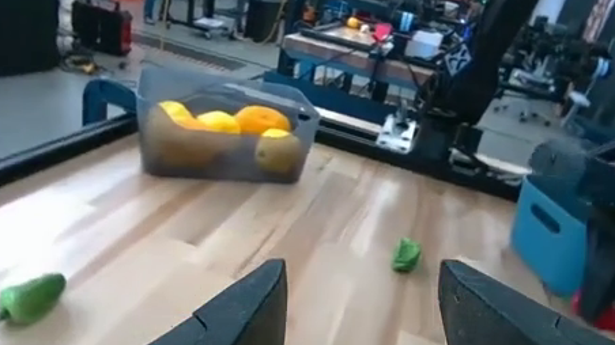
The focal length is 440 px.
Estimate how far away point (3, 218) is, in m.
0.351
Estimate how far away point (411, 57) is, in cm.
167.9
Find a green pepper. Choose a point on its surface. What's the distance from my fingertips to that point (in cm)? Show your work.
Where the fingertips would meet: pixel (369, 283), depth ≈ 11.0 cm
Green pepper: pixel (27, 299), depth ≈ 26.1 cm
Ahead = object depth − fingertip depth = 26.1 − 11.0 = 15.1 cm
Right of the fingertips ≈ -19.0 cm
Down from the fingertips ≈ 3.7 cm
Distance = √(ahead² + right² + down²) = √(15.1² + (-19.0)² + 3.7²) = 24.5 cm
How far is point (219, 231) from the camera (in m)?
0.402
